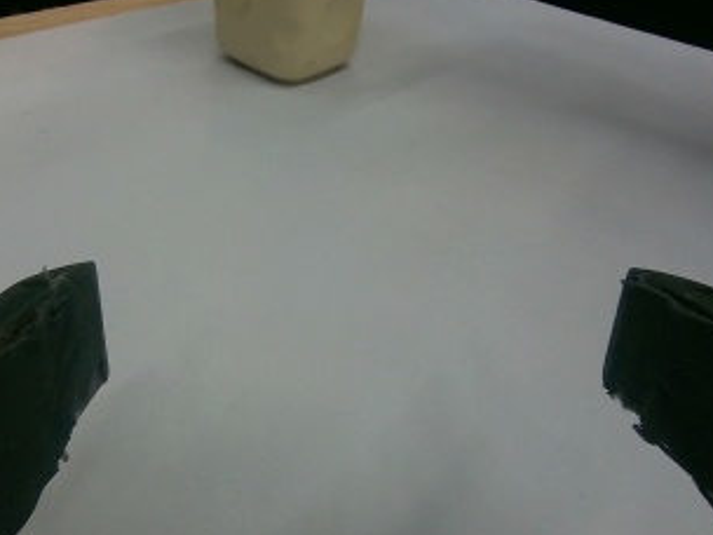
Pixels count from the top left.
Say which is more distant from the camera: point (83, 510) or point (503, 198).
=> point (503, 198)
Point (106, 435) nearer to the lens than point (90, 320)?
=> no
Nearer to camera: point (296, 407), or point (599, 174)?
=> point (296, 407)
Tell me how far into the scene point (519, 73) sits, measured from the camera. Use inches.
=> ~16.1 inches
